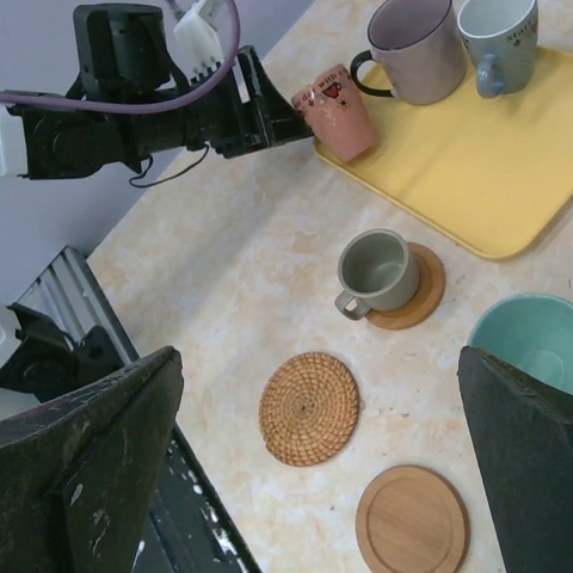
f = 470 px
### To drag a selection box from the center of the pink mug to the center of the grey cup at pixel (377, 269) in top-origin pixel coordinates, would the y displacement be positive or negative?
positive

### If the gripper ignored the item closer to the image's bottom edge, which of the pink mug or the grey cup at pixel (377, 269) would it pick?
the pink mug

### If air were blown at the grey-blue cup at pixel (499, 29) from the outside inward toward the photo's middle, which way would the grey-blue cup at pixel (499, 29) be pushed, right or left?
left

### If air were blown at the grey cup at pixel (377, 269) from the outside inward toward the photo's middle, which way would the grey cup at pixel (377, 269) be pushed, right or left?
left

### If the image were flipped only top to bottom, which side of the grey cup at pixel (377, 269) would the grey-blue cup at pixel (499, 29) be on, right or left?
right

### To group a napkin with the brown wooden coaster at pixel (412, 530), which side of the photo, right or left, should it be placed on?
right

